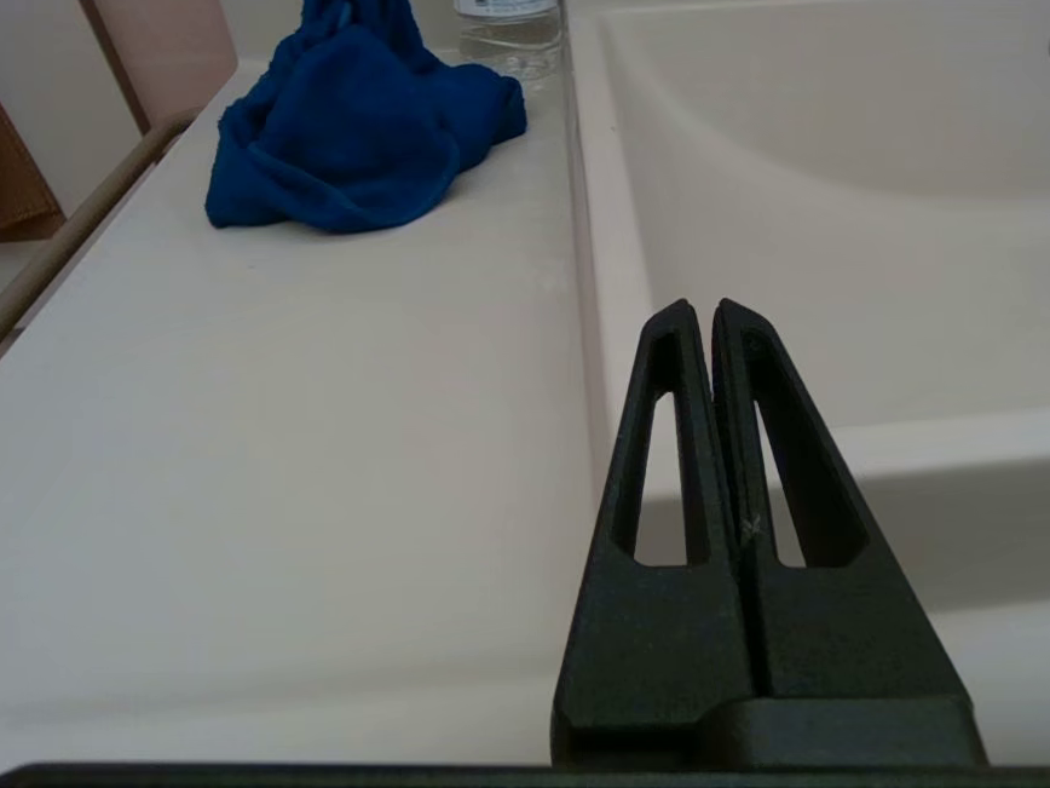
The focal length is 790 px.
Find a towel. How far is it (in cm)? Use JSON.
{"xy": [355, 124], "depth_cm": 34.9}
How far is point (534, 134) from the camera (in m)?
0.427
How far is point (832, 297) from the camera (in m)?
0.402
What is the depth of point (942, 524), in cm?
17.8
